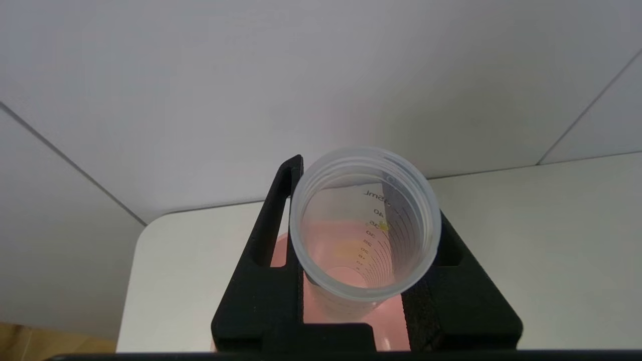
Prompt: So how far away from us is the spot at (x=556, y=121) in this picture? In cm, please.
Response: around 26 cm

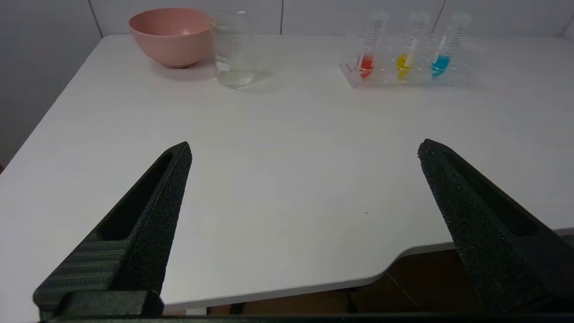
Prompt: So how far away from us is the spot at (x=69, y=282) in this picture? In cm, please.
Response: around 6 cm

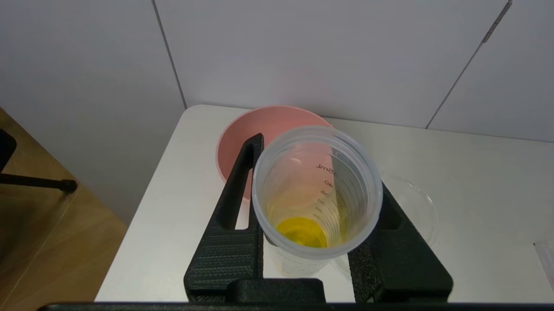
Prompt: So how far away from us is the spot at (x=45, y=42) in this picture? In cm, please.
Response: around 39 cm

